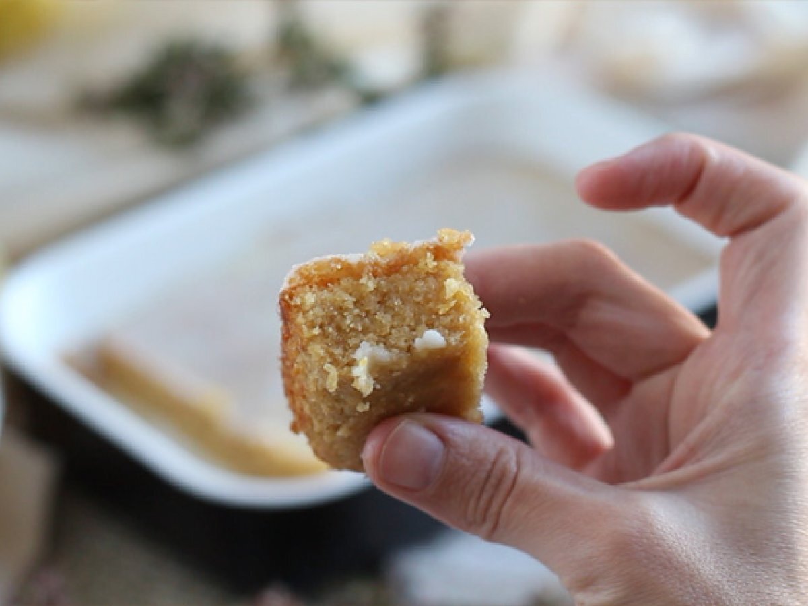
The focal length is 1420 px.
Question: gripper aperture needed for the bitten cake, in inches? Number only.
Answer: 1.8

